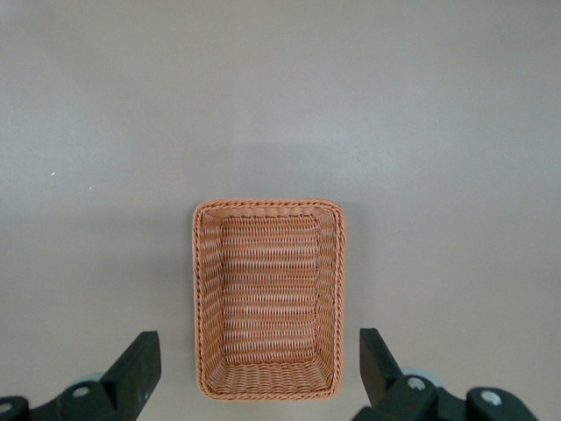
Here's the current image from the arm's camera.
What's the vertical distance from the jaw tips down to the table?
17 in
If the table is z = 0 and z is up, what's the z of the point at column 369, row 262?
0 in
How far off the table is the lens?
23 in
